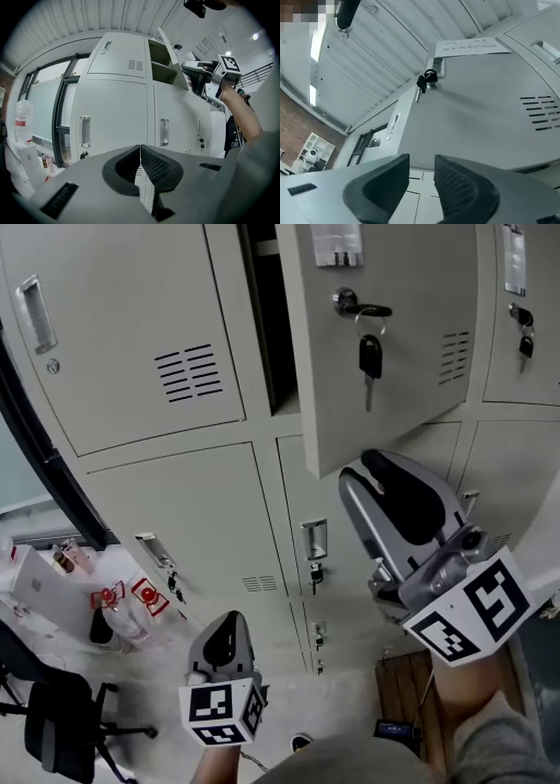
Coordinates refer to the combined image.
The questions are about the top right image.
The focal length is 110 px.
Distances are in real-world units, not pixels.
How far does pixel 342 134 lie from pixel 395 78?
12.246 ft

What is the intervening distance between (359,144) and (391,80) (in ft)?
9.334

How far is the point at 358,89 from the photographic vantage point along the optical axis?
7.451ft

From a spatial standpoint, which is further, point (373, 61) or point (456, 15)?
point (373, 61)

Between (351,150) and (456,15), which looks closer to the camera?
(456,15)

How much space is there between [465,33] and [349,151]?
14.379 feet

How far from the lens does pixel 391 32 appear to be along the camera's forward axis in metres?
1.257

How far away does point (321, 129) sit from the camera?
3.321m

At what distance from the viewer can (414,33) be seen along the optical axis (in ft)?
4.074

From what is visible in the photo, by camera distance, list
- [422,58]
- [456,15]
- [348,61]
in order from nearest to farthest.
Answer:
[456,15], [422,58], [348,61]

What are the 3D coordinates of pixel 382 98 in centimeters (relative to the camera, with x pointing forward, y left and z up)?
(244.7, 89.0, 29.3)

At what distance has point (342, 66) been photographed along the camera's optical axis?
179.4 cm

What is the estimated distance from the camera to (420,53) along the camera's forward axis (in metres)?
1.470

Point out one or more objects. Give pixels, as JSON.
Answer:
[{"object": "ceiling lamp", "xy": [318, 46]}]

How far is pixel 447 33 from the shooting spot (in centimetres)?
117.8

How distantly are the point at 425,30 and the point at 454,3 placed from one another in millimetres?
504

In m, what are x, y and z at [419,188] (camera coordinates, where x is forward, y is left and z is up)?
(0.214, 0.002, -0.168)

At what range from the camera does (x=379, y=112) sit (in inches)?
95.51
